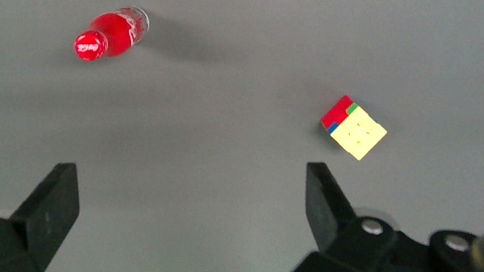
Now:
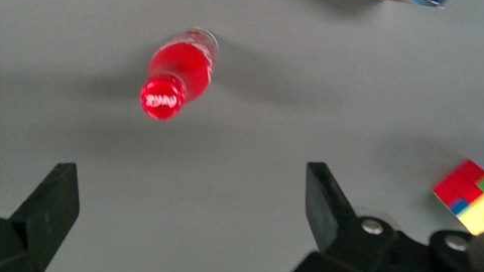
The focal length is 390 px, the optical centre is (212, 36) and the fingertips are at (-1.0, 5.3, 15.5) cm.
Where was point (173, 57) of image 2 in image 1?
[102, 23]
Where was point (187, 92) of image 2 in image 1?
[109, 45]
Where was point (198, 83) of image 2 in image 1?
[120, 40]
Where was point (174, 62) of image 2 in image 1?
[102, 26]
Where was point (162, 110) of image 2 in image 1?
[88, 53]
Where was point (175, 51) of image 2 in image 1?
[105, 20]
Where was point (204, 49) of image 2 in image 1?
[127, 18]
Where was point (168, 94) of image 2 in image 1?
[93, 43]
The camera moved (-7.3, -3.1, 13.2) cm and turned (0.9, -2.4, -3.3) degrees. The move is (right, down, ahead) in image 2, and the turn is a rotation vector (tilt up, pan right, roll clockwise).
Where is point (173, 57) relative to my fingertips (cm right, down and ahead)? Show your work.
In image 1: (102, 23)
Lens distortion: small
Corrected for the turn = (102, 23) rotated by (-0.9, 2.4, 3.3) degrees = (120, 23)
Shift in x = 120 - 173 = -53 px
Pixels from centre = 120 - 212 = -92 px
Depth = (focal length * move right - pixels from centre * move ahead) / shift = (390 * (-7.3) - (-92) * 13.2) / (-53) = (-2847 - (-1214.4)) / (-53) = -1632.6 / (-53) = 30.8 cm
Right of the camera = (x - centre x) * depth / focal length = (173 - 212) * 30.8 / 390 = -3.1 cm
Down from the camera = (y - centre y) * depth / focal length = (57 - 36) * 30.8 / 390 = 1.7 cm
From the fingertips = (right, down, depth) - fingertips = (-3.1, 1.7, 30.8) - (-1.0, 5.3, 15.5) = (-2.1, -3.6, 15.3) cm
Would closing now pinch that exact spot? no
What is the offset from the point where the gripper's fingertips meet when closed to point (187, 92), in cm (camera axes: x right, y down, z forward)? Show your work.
In image 1: (109, 45)
Lens distortion: small
Corrected for the turn = (109, 45) rotated by (-0.9, 2.4, 3.3) degrees = (126, 46)
Shift in x = 126 - 187 = -61 px
Pixels from centre = 126 - 212 = -86 px
Depth = (focal length * move right - pixels from centre * move ahead) / shift = (390 * (-7.3) - (-86) * 13.2) / (-61) = (-2847 - (-1135.2)) / (-61) = -1711.8 / (-61) = 28.1 cm
Right of the camera = (x - centre x) * depth / focal length = (187 - 212) * 28.1 / 390 = -1.8 cm
Down from the camera = (y - centre y) * depth / focal length = (92 - 36) * 28.1 / 390 = 4.0 cm
From the fingertips = (right, down, depth) - fingertips = (-1.8, 4.0, 28.1) - (-1.0, 5.3, 15.5) = (-0.8, -1.3, 12.6) cm
Would closing now pinch that exact spot? no
